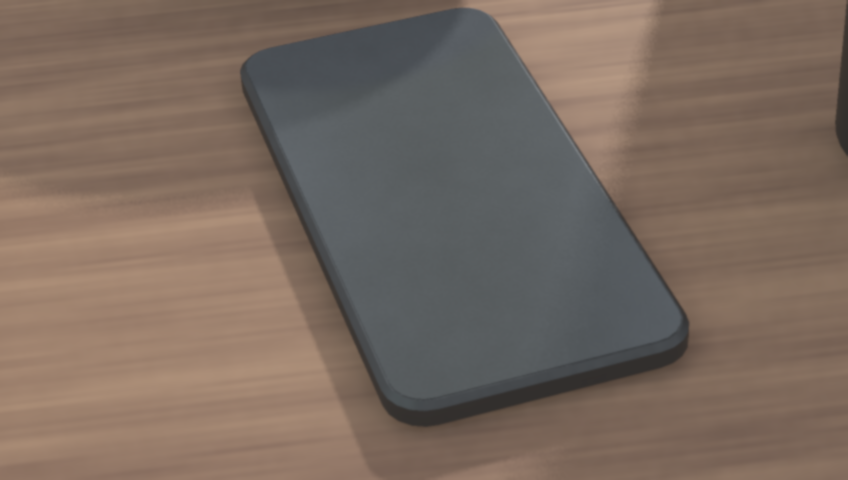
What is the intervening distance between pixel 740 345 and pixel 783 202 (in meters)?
0.056

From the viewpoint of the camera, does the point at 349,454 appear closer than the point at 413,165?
Yes

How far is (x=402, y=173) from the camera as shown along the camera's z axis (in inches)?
20.94

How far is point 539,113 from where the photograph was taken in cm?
54.9

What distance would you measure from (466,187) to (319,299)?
0.049 meters

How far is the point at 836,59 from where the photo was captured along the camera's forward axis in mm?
577

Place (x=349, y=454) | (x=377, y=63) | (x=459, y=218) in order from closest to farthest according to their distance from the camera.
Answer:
1. (x=349, y=454)
2. (x=459, y=218)
3. (x=377, y=63)

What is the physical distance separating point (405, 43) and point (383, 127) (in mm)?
40

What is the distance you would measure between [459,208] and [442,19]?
3.39 inches

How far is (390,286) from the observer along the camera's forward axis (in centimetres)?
49.8

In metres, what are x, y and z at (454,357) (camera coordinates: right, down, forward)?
(0.007, 0.027, 0.477)

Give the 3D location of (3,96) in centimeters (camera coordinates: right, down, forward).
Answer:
(-11.7, -4.0, 58.2)

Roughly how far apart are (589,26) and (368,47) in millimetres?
65

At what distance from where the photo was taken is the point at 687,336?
0.483 m

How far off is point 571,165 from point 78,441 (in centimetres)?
14.5

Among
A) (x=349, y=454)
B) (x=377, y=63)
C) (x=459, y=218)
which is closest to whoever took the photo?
(x=349, y=454)

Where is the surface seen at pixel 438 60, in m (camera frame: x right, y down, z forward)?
(0.004, -0.049, 0.571)

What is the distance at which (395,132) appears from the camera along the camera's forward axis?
546mm

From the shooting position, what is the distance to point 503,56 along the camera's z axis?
571 millimetres

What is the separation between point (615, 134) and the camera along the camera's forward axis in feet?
1.819

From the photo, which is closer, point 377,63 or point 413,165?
point 413,165

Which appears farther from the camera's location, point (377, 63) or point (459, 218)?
point (377, 63)

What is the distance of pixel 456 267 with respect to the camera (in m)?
0.502
